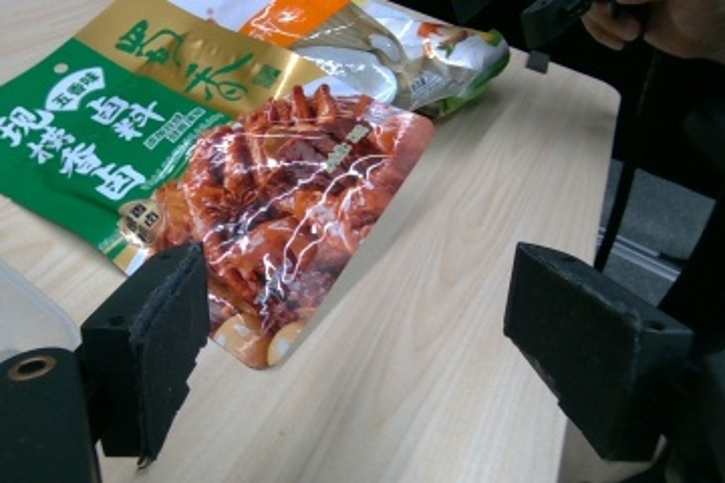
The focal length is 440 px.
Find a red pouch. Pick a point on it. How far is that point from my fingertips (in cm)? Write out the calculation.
Where the fingertips would meet: at (359, 266), depth: about 11.2 cm
Red pouch: at (286, 202), depth: about 21.0 cm
Forward = object depth - fingertip depth = 21.0 - 11.2 = 9.8 cm
Right of the fingertips: about -2.6 cm
Down from the fingertips: about -2.5 cm
Distance = sqrt(forward^2 + right^2 + down^2) = sqrt(9.8^2 + (-2.6)^2 + (-2.5)^2) = 10.4 cm
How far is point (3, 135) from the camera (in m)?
0.237
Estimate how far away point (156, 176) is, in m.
0.219
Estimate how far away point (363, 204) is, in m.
0.215
